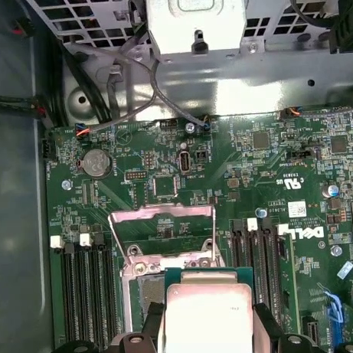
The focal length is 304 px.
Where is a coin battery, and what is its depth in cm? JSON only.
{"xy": [96, 162], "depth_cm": 22.0}
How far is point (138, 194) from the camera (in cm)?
22.5
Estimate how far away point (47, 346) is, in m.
0.215
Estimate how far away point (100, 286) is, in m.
0.220
